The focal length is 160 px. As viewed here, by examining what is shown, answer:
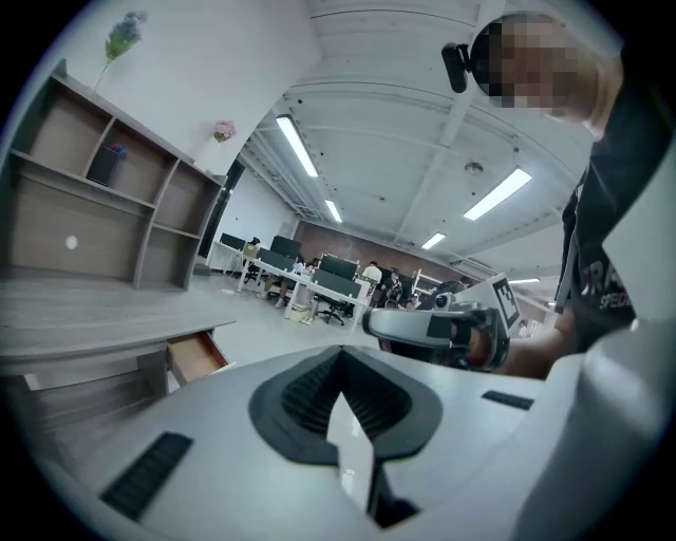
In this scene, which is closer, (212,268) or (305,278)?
(305,278)

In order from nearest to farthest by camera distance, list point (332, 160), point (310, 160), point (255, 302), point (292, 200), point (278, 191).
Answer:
1. point (310, 160)
2. point (332, 160)
3. point (255, 302)
4. point (278, 191)
5. point (292, 200)

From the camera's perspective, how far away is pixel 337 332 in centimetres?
284.8

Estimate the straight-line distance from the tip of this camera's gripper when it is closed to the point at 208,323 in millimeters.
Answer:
625

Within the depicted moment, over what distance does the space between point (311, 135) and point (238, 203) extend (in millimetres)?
2393

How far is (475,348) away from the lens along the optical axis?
119mm

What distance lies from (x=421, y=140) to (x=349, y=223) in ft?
10.533

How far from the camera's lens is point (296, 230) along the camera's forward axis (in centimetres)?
491.4

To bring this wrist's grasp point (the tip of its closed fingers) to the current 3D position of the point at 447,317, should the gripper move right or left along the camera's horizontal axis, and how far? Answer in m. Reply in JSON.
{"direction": "right", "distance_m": 0.085}

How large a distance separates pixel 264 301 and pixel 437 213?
12.407ft

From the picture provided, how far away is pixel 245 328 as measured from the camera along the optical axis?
1.751 m

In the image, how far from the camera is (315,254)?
4757 mm

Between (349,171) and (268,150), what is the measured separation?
149.4 centimetres

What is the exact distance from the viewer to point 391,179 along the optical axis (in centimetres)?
238.7

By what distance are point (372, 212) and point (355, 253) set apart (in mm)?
1309

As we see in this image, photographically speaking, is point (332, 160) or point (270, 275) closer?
point (332, 160)

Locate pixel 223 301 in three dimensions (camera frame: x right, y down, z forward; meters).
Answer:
(-1.810, 0.504, 2.136)

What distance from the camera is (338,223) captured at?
4.685m

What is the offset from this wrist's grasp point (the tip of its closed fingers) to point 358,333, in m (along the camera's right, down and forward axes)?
(0.382, 1.274, 3.041)

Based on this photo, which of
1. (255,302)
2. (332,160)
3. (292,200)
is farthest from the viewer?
(292,200)

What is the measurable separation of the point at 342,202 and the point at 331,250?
149.6cm

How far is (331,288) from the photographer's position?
246.0 centimetres

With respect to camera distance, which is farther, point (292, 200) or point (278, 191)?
point (292, 200)

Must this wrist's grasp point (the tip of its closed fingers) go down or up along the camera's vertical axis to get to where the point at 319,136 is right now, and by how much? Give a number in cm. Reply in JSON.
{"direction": "up", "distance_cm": 200.3}

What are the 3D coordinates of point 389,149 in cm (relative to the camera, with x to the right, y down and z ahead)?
(66.3, -161.2, 179.3)

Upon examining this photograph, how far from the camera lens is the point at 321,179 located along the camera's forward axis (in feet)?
10.003

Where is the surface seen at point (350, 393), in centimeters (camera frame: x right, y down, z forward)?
(0.7, 8.7, 9.5)
